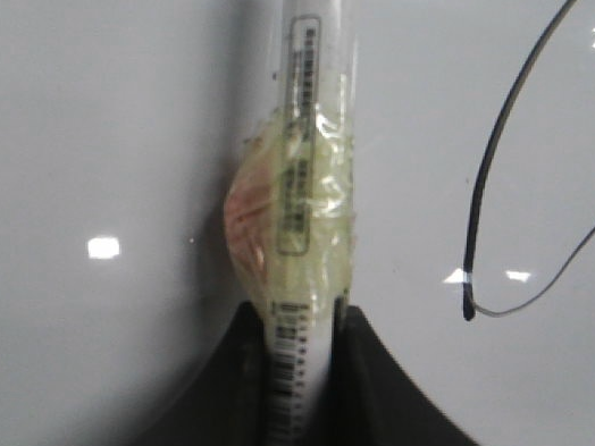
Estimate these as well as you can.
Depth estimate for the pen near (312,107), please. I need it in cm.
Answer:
10.1
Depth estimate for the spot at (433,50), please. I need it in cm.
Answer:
15.4
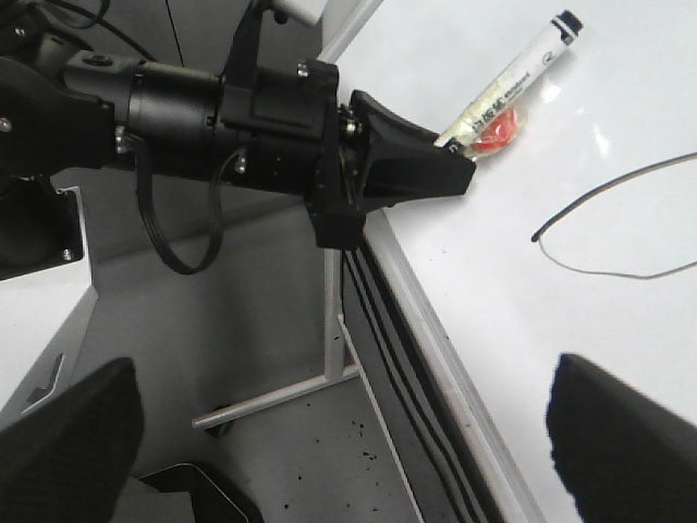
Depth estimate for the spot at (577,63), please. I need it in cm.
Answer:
28.5
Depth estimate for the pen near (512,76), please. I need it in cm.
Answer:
29.1
